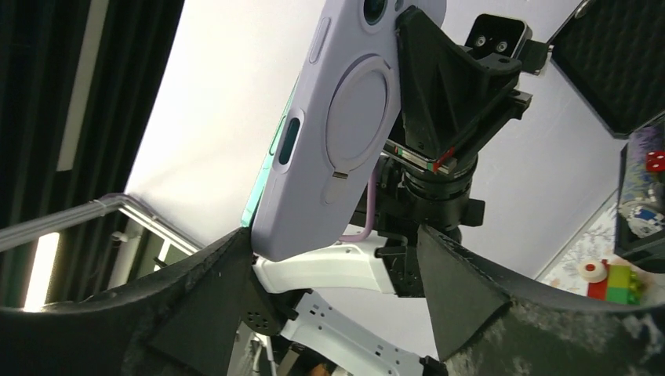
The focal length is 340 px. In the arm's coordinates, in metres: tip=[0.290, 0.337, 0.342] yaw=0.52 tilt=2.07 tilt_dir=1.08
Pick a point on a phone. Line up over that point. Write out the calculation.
Phone: pixel (343, 111)
Spot straight below the gripper: (333, 233)
Offset right in the image ≈ 0.045 m
Offset up in the image ≈ -0.016 m (measured in the arm's xy plane; from this camera angle, the point appears above the landing spot)
Image right, in the arm's axes = (cos(yaw), sin(yaw)) = (cos(0.52), sin(0.52)) = (0.868, 0.497)
Image up, in the arm's axes = (-sin(yaw), cos(yaw)) = (-0.497, 0.868)
Move = offset right × image right + offset up × image up = 0.045 × (0.868, 0.497) + (-0.016) × (-0.497, 0.868) = (0.047, 0.008) m
Target = tip + move = (0.290, 0.337) + (0.047, 0.008) = (0.337, 0.345) m
Distance to move = √(0.047² + 0.008²) = 0.048 m
Lined up already (within 0.02 m)? 0.048 ≥ 0.02, so no
